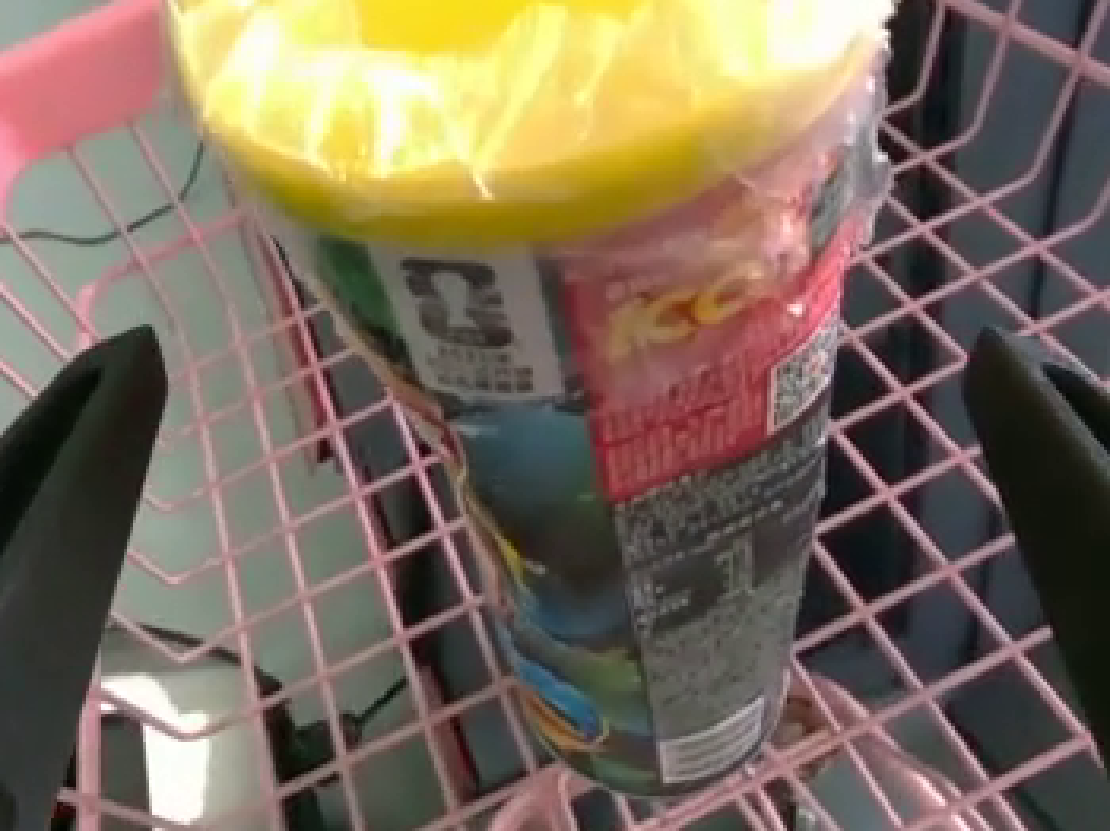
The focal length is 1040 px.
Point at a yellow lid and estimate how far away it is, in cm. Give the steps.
Location: (521, 23)
Endpoints: (172, 38), (880, 38)
Size in the image = 880 - 172 = 708 px
Physical size: about 6.5 cm
Distance from the camera = focal length * physical size / size in the image = 1040 * 6.5 / 708 = 9.5 cm
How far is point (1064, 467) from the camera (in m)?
0.10
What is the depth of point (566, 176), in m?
0.09
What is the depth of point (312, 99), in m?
0.09
